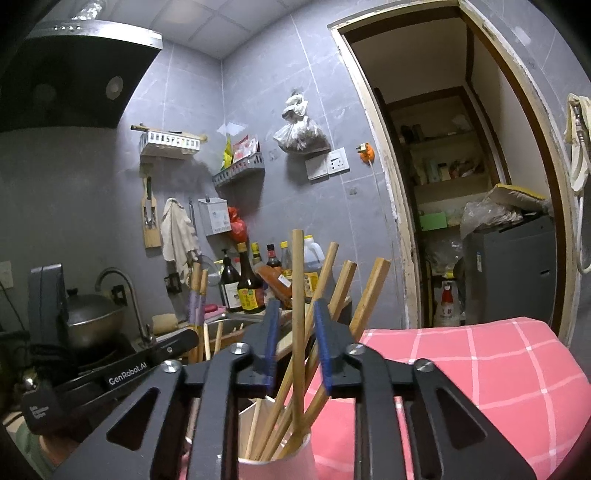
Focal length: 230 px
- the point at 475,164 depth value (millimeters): 1387
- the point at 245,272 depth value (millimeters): 853
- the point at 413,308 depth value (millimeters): 706
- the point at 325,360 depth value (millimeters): 76
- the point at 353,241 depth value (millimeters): 801
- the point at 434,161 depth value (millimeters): 1618
